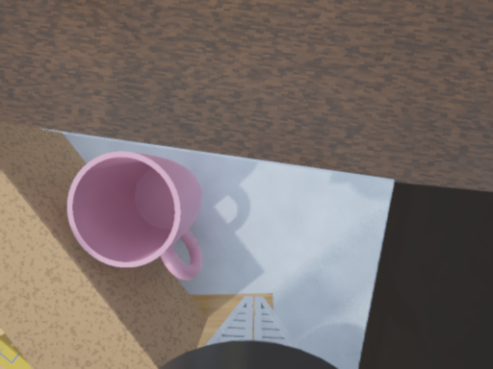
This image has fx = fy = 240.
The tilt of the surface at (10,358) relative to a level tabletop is 0°.
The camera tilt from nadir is 5°.
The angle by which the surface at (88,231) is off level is 90°.
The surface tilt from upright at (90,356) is 90°.
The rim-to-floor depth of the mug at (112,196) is 7.0 centimetres.
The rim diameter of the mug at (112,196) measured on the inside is 6.8 centimetres.
